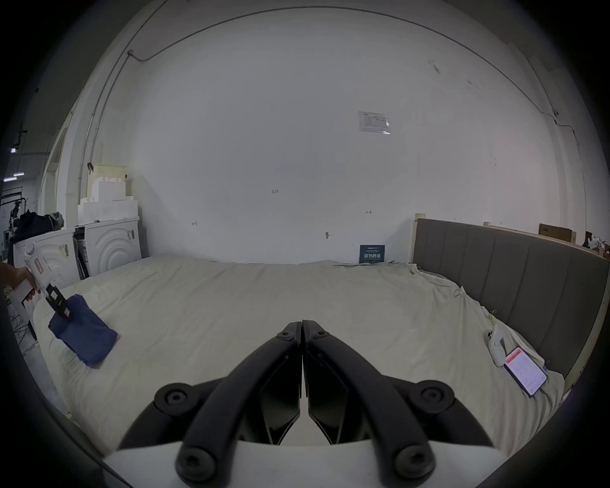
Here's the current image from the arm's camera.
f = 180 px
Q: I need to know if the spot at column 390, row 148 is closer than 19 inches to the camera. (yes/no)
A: No.
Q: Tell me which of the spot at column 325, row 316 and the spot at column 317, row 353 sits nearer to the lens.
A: It's the spot at column 317, row 353.
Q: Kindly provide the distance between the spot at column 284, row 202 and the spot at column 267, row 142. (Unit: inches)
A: Looks like 17 inches.
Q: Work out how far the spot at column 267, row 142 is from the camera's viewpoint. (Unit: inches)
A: That's 42 inches.
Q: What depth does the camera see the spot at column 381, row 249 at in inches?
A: 46 inches, roughly.
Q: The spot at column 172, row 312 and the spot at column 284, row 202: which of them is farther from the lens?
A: Probably the spot at column 284, row 202.
